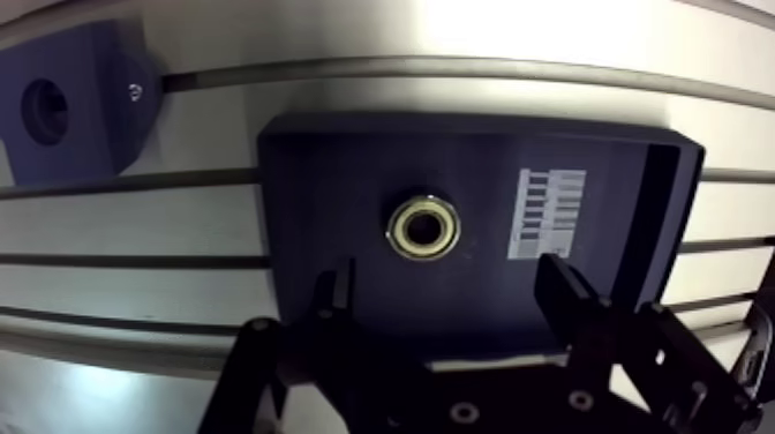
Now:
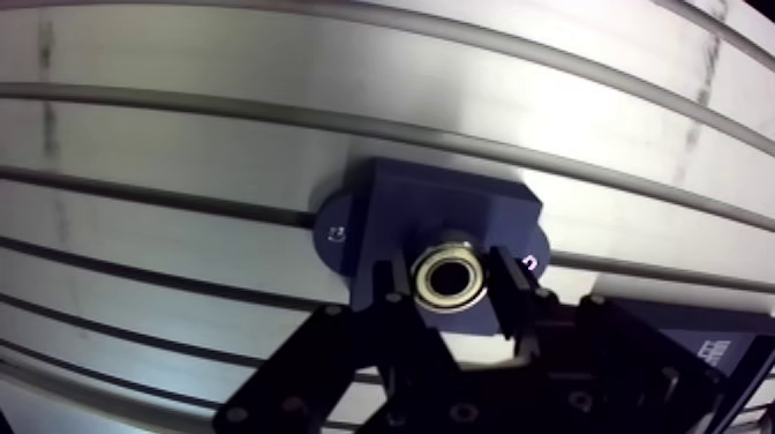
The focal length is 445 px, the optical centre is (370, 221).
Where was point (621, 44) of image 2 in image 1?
out of view
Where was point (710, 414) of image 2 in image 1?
on the gripper
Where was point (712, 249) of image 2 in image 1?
[439, 18]
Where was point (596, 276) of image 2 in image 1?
[244, 91]
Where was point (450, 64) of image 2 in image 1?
out of view
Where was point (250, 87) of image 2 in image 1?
out of view
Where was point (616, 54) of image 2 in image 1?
out of view
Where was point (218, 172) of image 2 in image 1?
out of view
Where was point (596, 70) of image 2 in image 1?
out of view
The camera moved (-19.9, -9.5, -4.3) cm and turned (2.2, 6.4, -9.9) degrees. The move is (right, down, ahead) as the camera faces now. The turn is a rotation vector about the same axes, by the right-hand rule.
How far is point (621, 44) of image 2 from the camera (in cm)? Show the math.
In image 1: out of view, so can't triangulate
Depth ≈ 17.5 cm
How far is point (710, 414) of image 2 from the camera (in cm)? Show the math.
In image 1: it moves with the camera, so can't triangulate
Depth ≈ 8.4 cm
